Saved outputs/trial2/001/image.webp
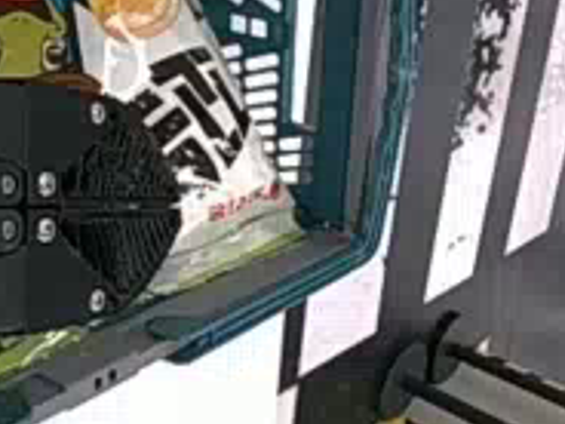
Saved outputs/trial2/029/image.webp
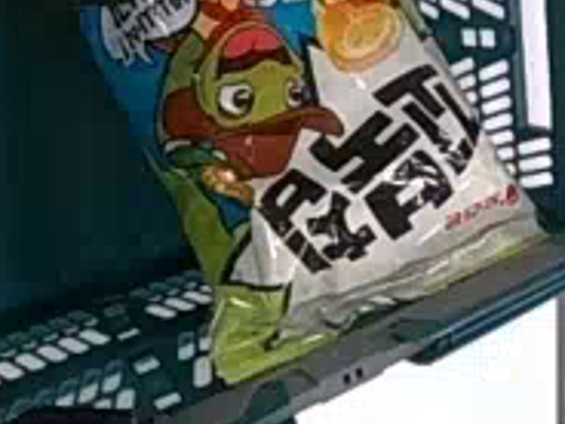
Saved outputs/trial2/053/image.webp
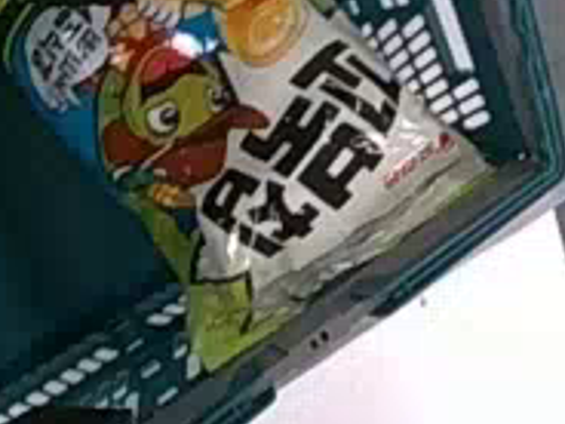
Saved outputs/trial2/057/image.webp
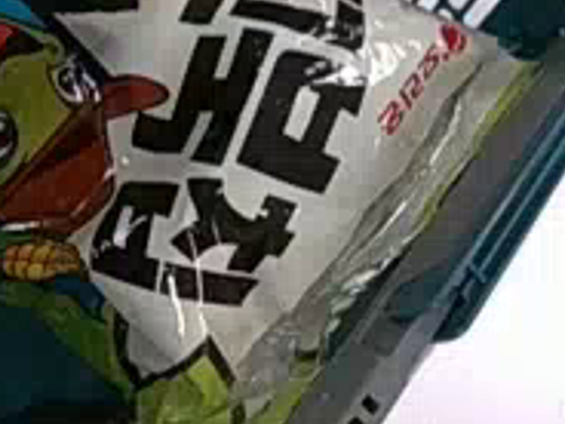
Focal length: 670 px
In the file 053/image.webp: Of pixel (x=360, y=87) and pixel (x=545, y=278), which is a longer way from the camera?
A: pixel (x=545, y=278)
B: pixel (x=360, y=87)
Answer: A
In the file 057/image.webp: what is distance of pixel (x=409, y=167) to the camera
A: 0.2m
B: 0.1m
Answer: A
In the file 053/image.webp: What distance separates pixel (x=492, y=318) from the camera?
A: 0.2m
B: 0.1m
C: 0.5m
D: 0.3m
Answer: C
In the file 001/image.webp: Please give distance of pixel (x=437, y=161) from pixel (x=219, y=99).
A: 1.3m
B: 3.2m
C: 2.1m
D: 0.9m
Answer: C
